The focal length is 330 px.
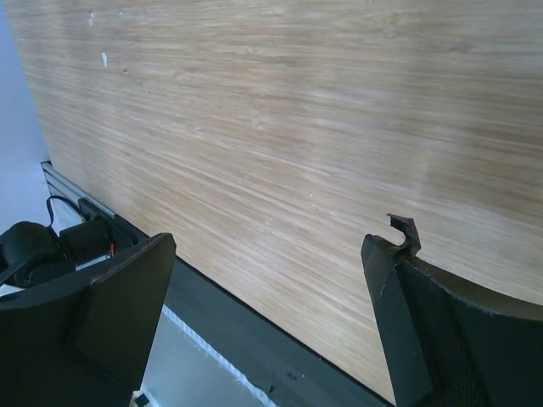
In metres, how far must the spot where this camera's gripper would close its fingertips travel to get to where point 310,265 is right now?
0.118

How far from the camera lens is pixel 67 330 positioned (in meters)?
0.075

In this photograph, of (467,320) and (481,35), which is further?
(481,35)

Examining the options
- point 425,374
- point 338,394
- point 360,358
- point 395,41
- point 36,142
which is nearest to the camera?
point 425,374

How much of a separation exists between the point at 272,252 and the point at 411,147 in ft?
0.488

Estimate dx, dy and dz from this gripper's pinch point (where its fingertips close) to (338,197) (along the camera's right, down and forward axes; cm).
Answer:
(4.6, -2.1, 7.0)

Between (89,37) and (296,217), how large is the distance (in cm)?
33.0

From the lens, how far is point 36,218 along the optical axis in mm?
748

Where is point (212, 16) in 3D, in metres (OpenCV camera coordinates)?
(-0.044, -0.136, 0.240)

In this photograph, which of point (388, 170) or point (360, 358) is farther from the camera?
point (360, 358)

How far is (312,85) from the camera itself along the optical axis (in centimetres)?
20.4

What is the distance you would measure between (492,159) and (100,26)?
0.390 m

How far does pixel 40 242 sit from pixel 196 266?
240 mm

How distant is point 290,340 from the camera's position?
0.308 metres

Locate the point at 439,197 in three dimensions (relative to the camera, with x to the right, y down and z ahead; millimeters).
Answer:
(88, -3, 175)

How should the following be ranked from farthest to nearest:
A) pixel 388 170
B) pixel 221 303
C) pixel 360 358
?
pixel 221 303 → pixel 360 358 → pixel 388 170

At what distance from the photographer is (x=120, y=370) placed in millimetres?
101

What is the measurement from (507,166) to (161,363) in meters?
0.630

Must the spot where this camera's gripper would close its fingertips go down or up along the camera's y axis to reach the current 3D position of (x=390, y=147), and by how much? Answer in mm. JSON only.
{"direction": "up", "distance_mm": 49}

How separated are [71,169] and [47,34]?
0.224m

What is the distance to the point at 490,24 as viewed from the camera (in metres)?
0.137

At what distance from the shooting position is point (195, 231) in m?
0.363

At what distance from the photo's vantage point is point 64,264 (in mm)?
466

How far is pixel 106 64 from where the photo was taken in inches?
14.64

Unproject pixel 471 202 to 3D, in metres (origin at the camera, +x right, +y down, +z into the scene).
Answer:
(0.099, 0.000, 0.165)

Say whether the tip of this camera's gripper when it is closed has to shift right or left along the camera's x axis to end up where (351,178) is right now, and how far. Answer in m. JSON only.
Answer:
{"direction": "right", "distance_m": 0.052}
